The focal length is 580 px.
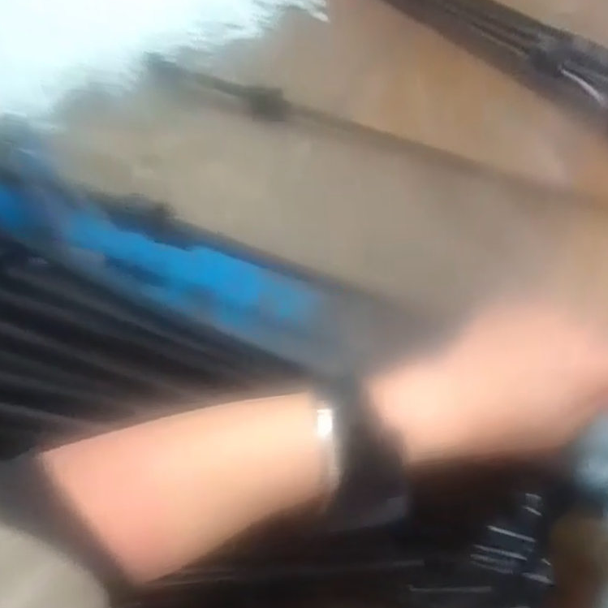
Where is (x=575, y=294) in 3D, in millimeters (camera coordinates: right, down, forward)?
(270, -9, 556)

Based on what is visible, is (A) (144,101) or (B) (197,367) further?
(A) (144,101)

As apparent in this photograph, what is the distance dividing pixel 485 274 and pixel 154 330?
0.323 m

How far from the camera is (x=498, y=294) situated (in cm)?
58.2

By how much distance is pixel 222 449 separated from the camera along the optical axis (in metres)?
0.247

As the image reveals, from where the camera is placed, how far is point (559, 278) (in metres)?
0.564

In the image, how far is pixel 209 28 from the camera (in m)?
0.798

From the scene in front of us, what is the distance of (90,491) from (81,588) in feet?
0.112

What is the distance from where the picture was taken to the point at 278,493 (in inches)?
9.97

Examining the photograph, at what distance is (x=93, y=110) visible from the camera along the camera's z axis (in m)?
0.753

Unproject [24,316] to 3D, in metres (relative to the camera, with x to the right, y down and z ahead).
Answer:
(-0.195, 0.016, 0.465)

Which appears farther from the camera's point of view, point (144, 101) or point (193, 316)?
point (144, 101)

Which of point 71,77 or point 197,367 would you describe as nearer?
point 197,367

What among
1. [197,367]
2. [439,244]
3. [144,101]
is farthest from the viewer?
[144,101]

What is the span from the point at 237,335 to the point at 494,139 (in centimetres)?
37.4

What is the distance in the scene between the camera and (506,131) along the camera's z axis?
64.7 cm

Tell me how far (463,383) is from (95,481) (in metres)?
0.186

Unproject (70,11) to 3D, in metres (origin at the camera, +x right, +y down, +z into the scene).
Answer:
(-0.261, -0.324, 0.830)

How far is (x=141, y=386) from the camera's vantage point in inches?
17.74

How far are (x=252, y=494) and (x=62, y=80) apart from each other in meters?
0.667

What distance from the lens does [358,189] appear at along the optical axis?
63.7 cm

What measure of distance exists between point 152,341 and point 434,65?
0.474 m

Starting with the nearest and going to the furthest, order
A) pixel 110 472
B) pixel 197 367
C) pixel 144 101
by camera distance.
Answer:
pixel 110 472, pixel 197 367, pixel 144 101
